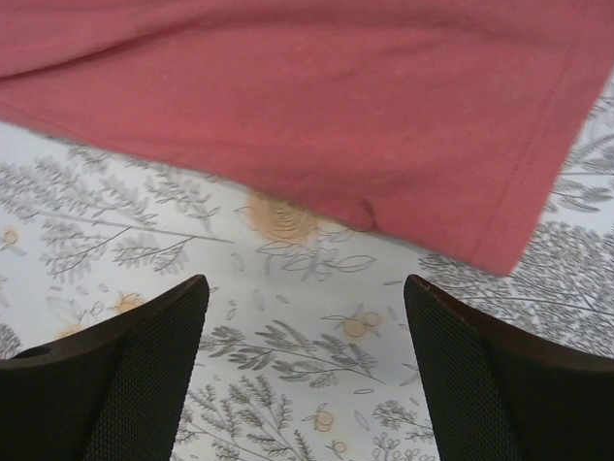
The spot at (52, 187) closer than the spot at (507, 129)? no
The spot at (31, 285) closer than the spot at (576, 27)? no
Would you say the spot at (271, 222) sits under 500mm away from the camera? yes
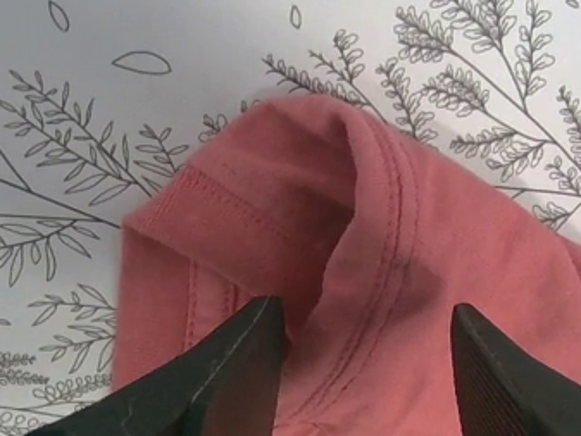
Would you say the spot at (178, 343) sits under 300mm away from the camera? yes
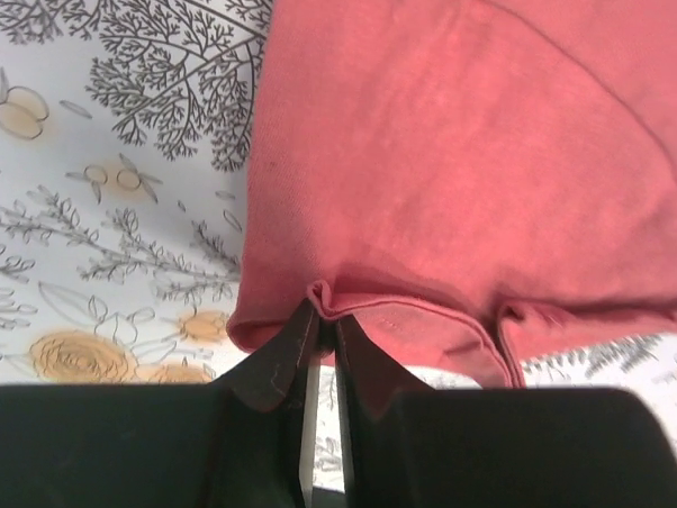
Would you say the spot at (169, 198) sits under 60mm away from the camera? no
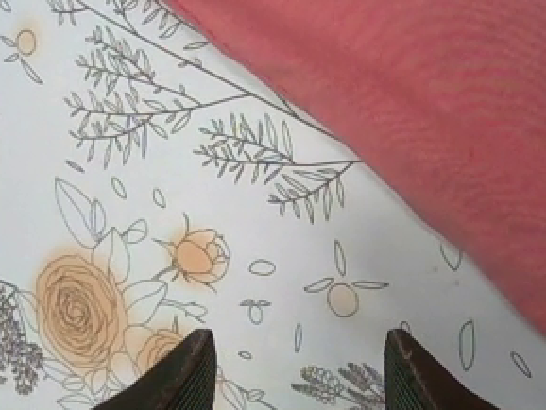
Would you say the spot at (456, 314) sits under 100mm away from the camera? no
